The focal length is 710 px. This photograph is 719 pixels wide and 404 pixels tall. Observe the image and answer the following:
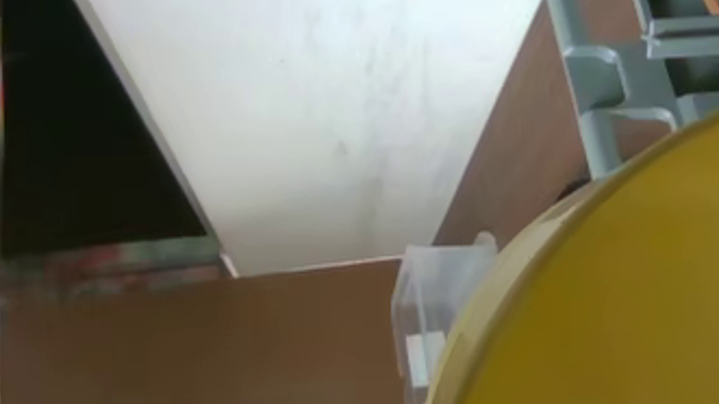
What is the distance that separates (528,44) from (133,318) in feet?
2.84

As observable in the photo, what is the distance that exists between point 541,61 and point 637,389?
20.93 inches

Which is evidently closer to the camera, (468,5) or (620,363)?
(620,363)

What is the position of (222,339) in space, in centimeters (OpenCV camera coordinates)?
(-23.2, 23.8, 122.6)

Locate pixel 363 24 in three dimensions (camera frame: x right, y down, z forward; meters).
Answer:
(0.005, -0.154, 0.624)

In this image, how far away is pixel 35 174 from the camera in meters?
1.28

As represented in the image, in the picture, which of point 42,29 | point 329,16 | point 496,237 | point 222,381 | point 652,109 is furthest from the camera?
point 42,29

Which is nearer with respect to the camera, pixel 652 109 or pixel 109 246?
pixel 652 109

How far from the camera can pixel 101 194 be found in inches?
49.90

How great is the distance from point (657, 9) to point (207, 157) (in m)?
0.60

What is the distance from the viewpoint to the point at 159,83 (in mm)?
675

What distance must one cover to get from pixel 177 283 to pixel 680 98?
1085 mm

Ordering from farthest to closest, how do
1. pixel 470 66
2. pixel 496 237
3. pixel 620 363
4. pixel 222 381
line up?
pixel 222 381, pixel 496 237, pixel 470 66, pixel 620 363

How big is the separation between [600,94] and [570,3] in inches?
1.77

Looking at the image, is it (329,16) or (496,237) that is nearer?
(329,16)

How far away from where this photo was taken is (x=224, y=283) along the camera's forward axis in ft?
4.14

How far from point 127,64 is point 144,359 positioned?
27.76 inches

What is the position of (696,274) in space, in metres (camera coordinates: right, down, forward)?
(0.063, 0.014, 0.127)

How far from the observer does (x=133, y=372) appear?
1.20 metres

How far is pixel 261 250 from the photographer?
45.84 inches

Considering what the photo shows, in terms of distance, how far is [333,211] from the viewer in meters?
1.04

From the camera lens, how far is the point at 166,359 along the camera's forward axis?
3.973ft

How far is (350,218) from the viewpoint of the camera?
107.4 cm
